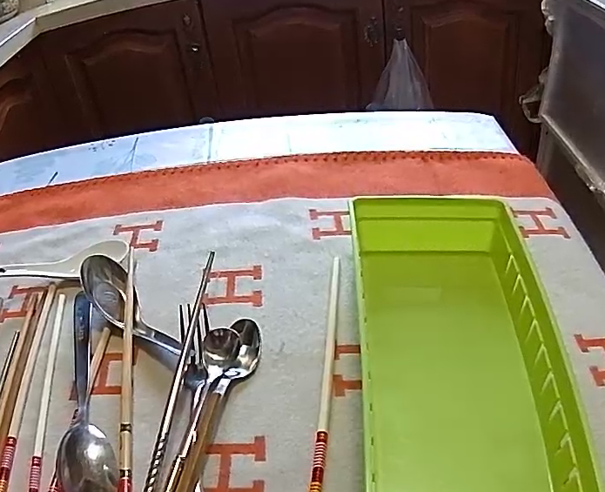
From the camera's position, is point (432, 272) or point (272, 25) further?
point (272, 25)

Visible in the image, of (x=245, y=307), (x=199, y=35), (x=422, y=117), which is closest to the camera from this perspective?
(x=245, y=307)

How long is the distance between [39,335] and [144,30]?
0.846 meters

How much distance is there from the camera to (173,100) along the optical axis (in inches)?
43.91

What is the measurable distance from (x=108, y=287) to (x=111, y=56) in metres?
0.842

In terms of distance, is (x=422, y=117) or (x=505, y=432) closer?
(x=505, y=432)

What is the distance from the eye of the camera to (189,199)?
1.592 ft

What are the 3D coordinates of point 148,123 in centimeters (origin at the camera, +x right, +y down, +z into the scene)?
(-33.4, -28.5, 114.1)

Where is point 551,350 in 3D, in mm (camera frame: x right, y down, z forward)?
(145, 53, 279)

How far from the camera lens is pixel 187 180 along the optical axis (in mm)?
513

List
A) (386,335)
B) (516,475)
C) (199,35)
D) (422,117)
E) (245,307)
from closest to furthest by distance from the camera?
(516,475), (386,335), (245,307), (422,117), (199,35)

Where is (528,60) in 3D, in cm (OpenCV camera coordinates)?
(50.9, -43.7, 107.9)

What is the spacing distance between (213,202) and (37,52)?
0.796 metres

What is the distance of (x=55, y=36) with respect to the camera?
99.7cm

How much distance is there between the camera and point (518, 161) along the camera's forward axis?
50.7 centimetres

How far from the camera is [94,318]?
1.223 ft

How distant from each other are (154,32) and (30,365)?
874 millimetres

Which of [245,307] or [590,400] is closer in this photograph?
[590,400]

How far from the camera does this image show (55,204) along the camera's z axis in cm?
51.0

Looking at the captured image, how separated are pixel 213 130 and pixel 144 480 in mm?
430

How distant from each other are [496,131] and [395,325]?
33.4cm

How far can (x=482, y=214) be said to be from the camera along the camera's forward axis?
38.4cm

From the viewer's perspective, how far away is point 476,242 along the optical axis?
1.297 ft
